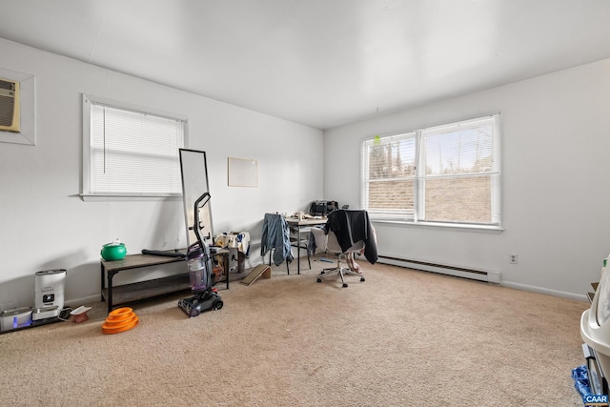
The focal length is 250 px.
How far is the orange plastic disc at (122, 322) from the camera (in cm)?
224.2
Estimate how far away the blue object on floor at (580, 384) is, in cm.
150.8
